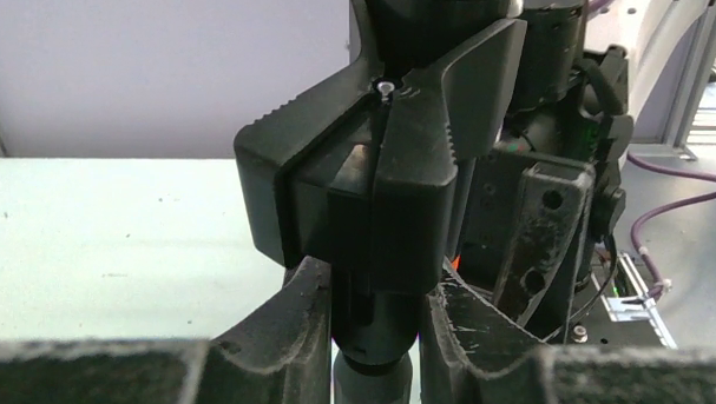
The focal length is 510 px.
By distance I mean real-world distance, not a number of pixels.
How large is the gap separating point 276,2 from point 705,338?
2.002 feet

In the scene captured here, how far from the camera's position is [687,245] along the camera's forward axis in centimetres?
52.1

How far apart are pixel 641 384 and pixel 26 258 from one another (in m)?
0.645

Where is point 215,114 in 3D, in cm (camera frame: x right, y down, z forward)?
(-20.9, -12.9, 76.1)

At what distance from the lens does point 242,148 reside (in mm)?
86

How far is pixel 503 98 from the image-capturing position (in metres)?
0.125

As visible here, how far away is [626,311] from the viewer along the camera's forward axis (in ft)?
1.460

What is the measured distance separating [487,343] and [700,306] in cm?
48.2

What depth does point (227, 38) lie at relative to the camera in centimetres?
69.9

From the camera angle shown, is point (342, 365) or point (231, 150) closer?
point (342, 365)

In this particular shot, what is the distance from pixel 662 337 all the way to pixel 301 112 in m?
0.445

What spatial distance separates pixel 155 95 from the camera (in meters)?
0.751

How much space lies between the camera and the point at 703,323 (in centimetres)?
43.2

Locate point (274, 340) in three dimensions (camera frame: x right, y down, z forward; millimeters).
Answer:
(-13, 21, 79)

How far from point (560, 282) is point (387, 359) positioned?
0.111 metres

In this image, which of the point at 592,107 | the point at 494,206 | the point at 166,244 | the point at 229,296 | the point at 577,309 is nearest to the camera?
the point at 494,206

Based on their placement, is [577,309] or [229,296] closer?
[577,309]

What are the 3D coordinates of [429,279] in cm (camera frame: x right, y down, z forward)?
(1.3, 1.4, 9.0)

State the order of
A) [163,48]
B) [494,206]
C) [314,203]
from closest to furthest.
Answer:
1. [314,203]
2. [494,206]
3. [163,48]

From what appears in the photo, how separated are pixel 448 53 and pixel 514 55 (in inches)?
0.99

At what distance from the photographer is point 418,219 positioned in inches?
3.16

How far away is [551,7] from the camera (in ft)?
0.786

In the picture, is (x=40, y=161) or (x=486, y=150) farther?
(x=40, y=161)
